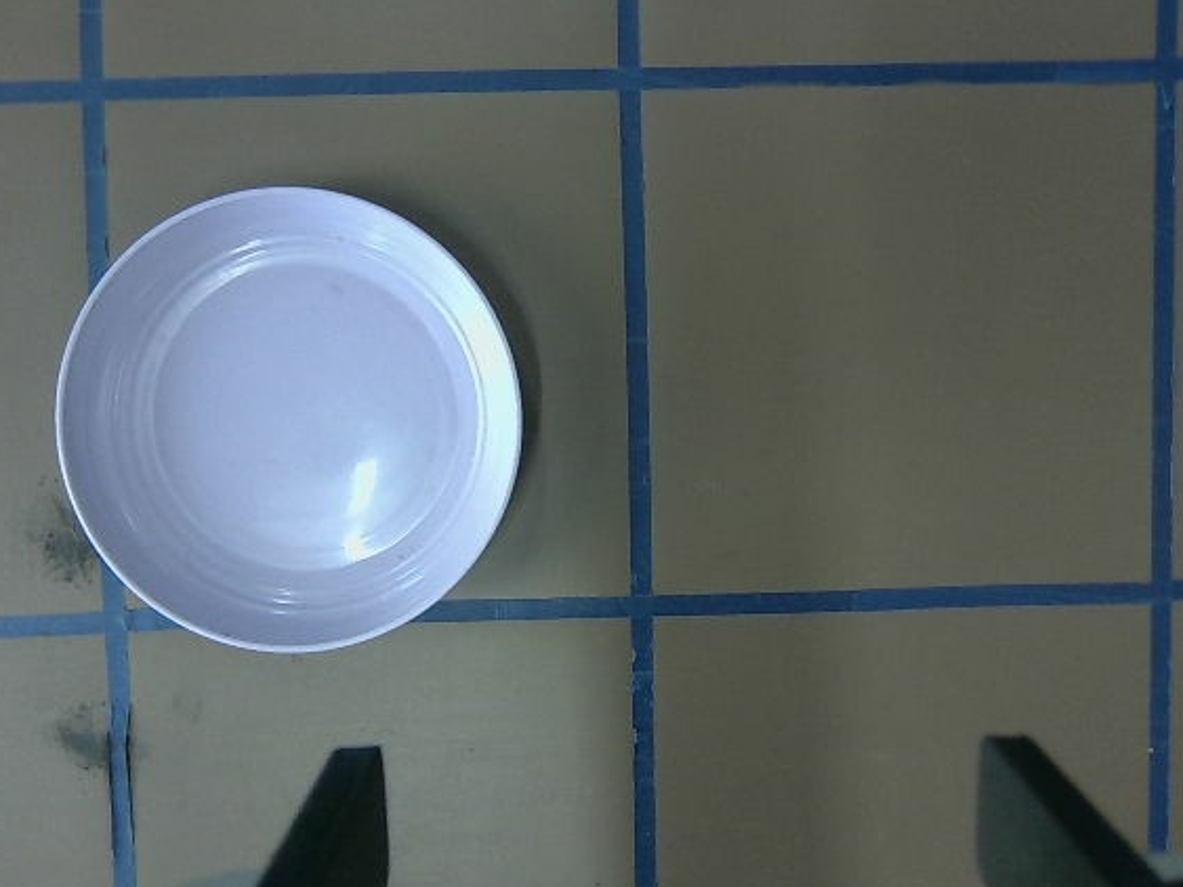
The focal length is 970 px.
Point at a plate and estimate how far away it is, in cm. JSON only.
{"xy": [291, 410], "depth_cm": 43.9}
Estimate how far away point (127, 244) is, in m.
0.44
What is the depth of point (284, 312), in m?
0.44
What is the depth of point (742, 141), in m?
0.44
